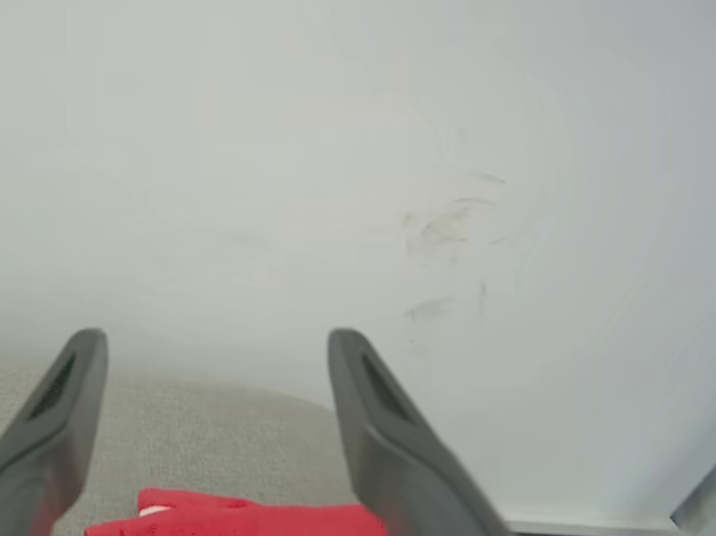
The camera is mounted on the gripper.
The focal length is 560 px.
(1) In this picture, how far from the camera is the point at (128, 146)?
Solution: The depth is 0.464 meters.
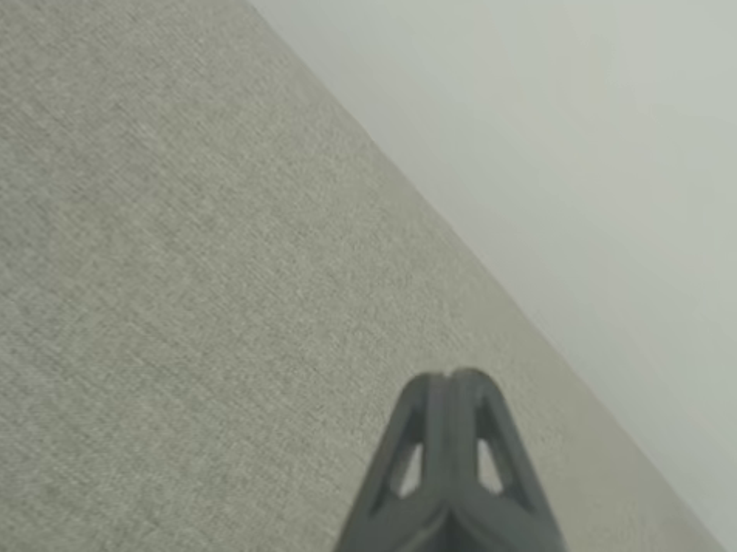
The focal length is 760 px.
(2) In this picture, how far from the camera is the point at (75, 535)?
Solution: The depth is 0.178 meters.
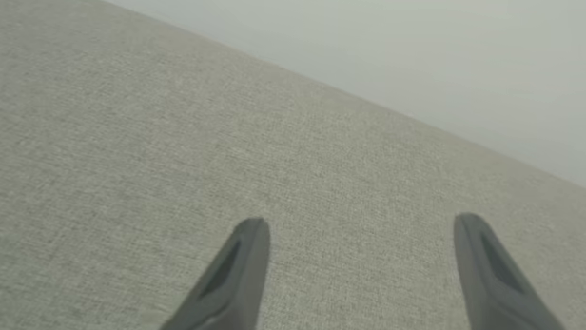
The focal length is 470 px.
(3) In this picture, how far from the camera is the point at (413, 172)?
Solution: The depth is 0.349 meters.
